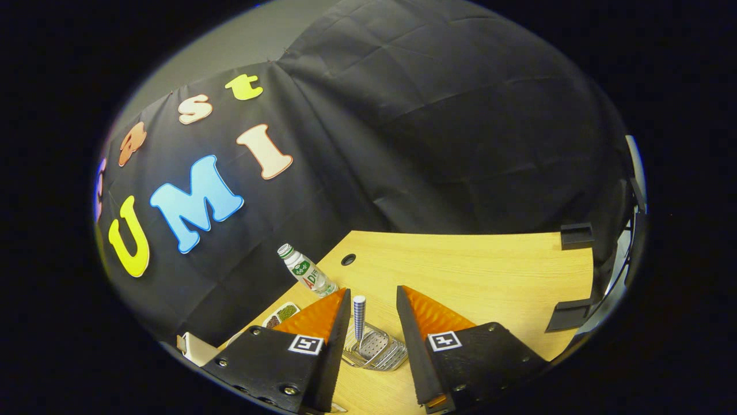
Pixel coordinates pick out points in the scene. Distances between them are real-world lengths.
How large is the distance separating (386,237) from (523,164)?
58.1cm

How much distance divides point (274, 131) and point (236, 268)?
0.698 m

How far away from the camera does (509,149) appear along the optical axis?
18.79 inches

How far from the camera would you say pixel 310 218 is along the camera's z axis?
801 mm

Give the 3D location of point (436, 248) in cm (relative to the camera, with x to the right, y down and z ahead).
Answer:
(16.0, 9.8, 45.4)

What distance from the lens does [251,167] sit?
2.099 feet

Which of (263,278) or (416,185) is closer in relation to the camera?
(263,278)

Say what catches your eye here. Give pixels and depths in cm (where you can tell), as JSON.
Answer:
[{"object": "spoon", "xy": [359, 316]}, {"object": "small plastic bottle", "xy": [304, 271], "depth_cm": 39.3}, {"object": "wooden table", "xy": [489, 271], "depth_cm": 29.9}, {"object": "small wire basket", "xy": [374, 349]}, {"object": "pale box", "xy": [193, 346]}]

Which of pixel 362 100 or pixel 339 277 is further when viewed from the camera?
pixel 362 100

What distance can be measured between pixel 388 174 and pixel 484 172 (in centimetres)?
41.1

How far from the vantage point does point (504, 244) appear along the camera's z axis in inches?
13.00

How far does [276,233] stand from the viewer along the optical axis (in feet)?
2.283

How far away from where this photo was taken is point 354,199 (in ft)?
3.048

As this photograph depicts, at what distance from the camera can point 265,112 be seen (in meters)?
0.667

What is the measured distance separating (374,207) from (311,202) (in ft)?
1.037

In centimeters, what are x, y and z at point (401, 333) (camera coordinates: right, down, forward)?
(5.1, 24.7, 27.6)

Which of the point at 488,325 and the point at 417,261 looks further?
the point at 417,261

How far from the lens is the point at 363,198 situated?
930 millimetres
